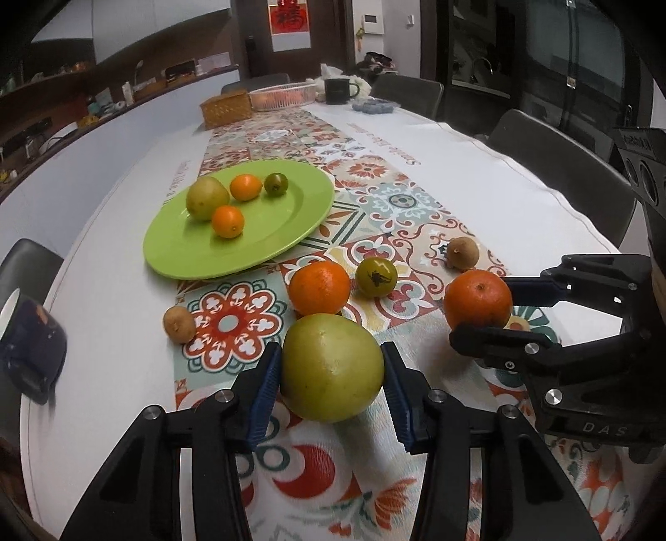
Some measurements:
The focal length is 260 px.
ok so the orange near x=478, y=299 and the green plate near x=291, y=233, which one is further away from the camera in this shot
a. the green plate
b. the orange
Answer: a. the green plate
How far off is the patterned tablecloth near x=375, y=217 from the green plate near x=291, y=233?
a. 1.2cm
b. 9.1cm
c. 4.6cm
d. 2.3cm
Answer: b. 9.1cm
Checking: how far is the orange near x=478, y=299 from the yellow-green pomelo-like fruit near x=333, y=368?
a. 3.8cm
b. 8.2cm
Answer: b. 8.2cm
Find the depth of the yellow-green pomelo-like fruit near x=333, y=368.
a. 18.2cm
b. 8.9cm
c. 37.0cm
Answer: b. 8.9cm
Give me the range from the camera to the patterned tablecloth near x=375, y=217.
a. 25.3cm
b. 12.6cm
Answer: a. 25.3cm
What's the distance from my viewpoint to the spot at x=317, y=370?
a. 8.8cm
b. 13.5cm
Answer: a. 8.8cm
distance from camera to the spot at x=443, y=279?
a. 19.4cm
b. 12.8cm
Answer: a. 19.4cm
